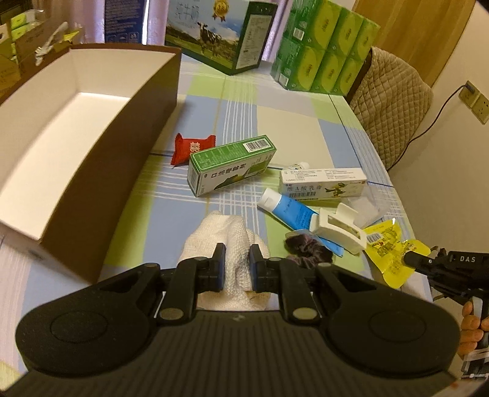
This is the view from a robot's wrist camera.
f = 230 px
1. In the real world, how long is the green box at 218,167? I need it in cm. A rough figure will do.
~12 cm
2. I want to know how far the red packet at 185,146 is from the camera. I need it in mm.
~309 mm
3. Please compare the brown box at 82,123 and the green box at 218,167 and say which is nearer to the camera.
the green box
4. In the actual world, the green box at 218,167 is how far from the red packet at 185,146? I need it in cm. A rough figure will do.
~8 cm
